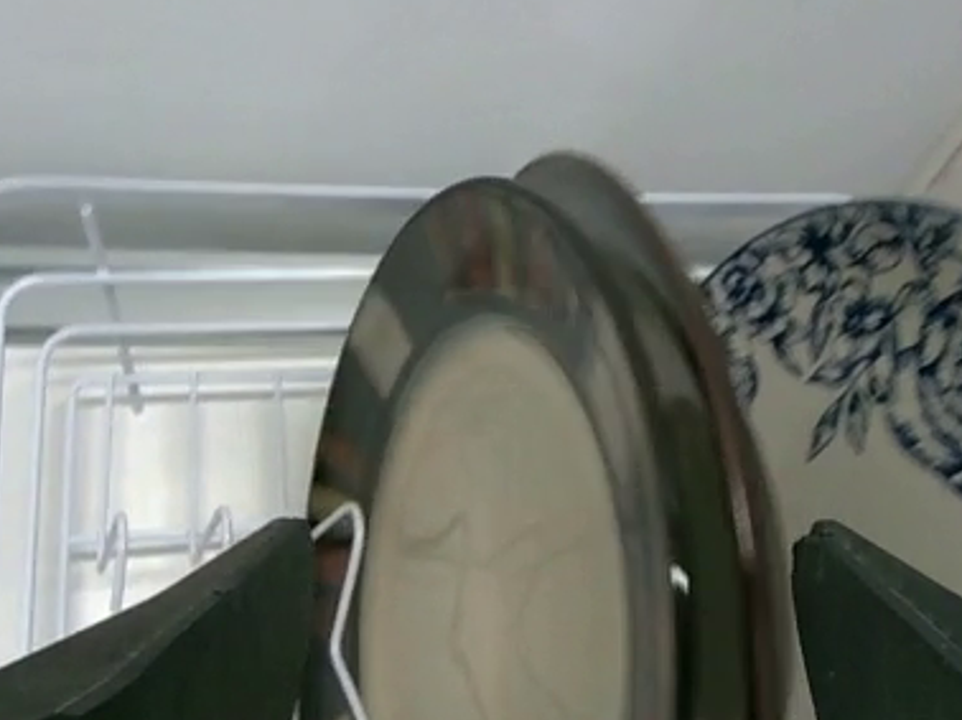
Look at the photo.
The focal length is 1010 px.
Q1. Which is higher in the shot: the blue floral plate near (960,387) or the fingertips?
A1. The blue floral plate near (960,387) is higher in the shot.

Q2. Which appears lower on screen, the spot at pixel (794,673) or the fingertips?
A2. In the photo, the spot at pixel (794,673) appears lower than the fingertips.

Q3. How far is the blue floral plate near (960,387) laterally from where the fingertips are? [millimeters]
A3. 110 millimeters to the right.

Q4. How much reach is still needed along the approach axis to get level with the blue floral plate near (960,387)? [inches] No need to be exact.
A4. Something like 4 inches.

